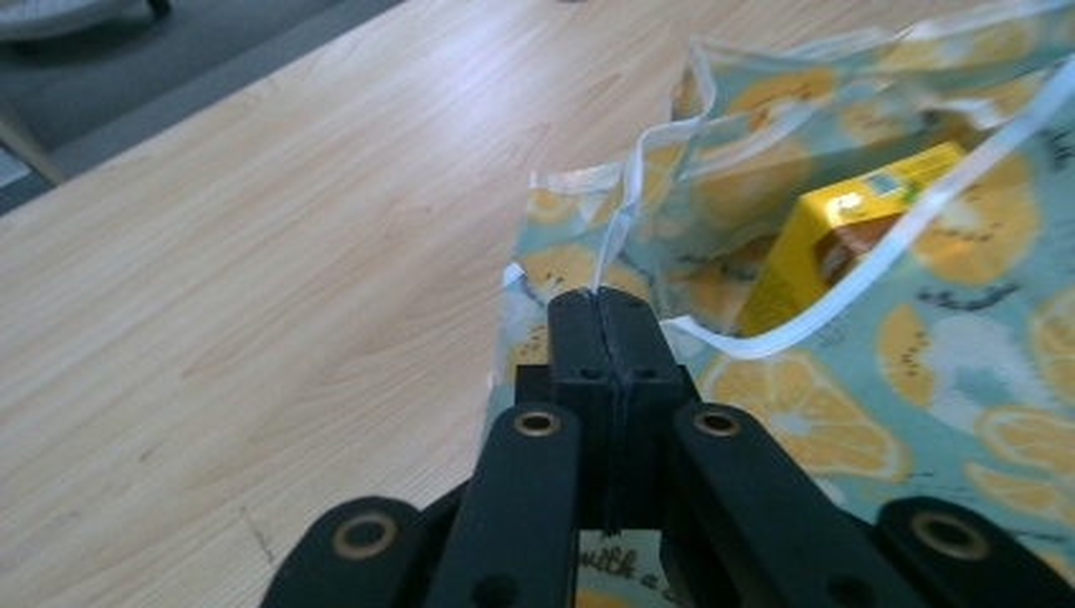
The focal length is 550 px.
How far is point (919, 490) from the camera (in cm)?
12.8
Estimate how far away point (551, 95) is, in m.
0.375
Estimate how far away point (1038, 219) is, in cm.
16.6
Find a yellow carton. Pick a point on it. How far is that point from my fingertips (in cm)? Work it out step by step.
Where the fingertips would meet: pixel (587, 335), depth ≈ 11.2 cm
Yellow carton: pixel (840, 219), depth ≈ 17.6 cm
Forward = object depth - fingertip depth = 17.6 - 11.2 = 6.4 cm
Right of the fingertips ≈ 8.8 cm
Down from the fingertips ≈ -3.4 cm
Total distance = √(forward² + right² + down²) = √(6.4² + 8.8² + (-3.4)²) = 11.4 cm
